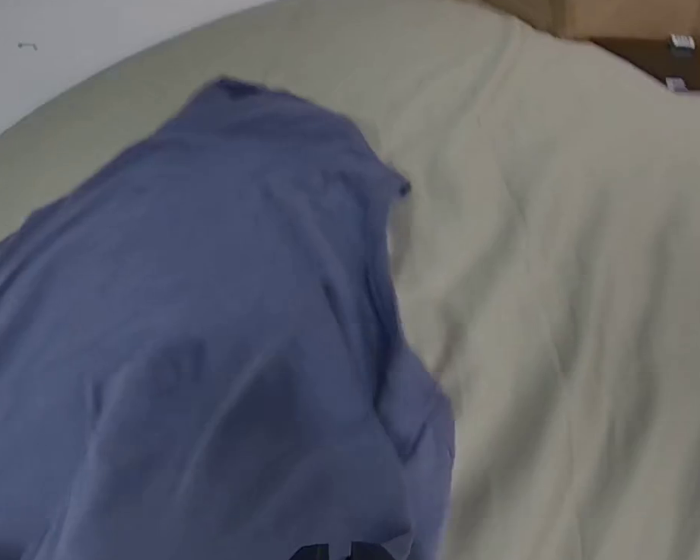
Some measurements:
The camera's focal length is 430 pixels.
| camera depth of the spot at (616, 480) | 15.6 cm |
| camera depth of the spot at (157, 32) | 87.3 cm |
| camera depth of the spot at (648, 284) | 22.2 cm |
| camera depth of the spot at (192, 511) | 17.1 cm |
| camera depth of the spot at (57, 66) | 84.1 cm |
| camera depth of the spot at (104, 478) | 18.5 cm |
